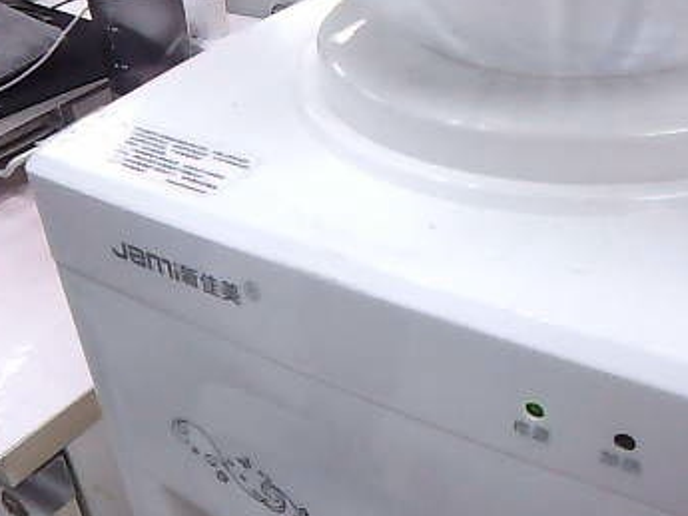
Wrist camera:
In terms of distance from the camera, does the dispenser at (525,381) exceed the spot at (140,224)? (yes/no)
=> No.
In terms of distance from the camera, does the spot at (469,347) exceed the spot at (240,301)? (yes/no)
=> No.
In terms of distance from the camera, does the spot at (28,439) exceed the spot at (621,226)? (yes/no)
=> Yes.
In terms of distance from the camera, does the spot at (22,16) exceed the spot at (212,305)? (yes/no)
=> Yes.
